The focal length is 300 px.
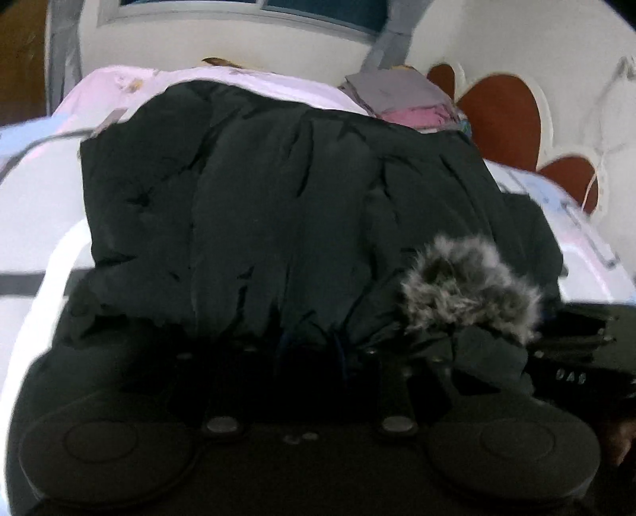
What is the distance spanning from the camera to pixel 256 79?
534mm

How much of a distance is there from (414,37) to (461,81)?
414 millimetres

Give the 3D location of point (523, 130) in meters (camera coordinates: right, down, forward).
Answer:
(0.946, -0.640, 0.967)

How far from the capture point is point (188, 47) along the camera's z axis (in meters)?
1.098

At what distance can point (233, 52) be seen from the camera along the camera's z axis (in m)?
1.199

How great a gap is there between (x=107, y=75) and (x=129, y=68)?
8.9cm

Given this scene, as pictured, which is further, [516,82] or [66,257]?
[516,82]

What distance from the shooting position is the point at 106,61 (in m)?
0.952

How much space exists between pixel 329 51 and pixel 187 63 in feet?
2.570

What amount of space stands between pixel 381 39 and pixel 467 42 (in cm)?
52.5

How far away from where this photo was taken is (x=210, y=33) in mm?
1083

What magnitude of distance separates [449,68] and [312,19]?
82.8 centimetres

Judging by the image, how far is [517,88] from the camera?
92.7 cm

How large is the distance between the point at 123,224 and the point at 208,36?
1.601 m

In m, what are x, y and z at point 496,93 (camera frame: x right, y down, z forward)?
(0.896, -0.880, 1.044)

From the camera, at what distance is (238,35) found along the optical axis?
1.138 m

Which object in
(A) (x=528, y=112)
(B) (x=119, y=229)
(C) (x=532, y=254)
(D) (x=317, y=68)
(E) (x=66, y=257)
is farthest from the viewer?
(D) (x=317, y=68)

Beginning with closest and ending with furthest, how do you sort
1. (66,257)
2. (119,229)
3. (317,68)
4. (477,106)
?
(119,229) → (66,257) → (477,106) → (317,68)

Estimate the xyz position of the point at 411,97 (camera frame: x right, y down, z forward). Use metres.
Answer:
(0.445, -0.796, 1.125)

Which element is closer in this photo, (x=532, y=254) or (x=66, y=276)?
(x=66, y=276)

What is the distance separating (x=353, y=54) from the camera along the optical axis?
1369mm

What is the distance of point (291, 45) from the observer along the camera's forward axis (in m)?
1.254
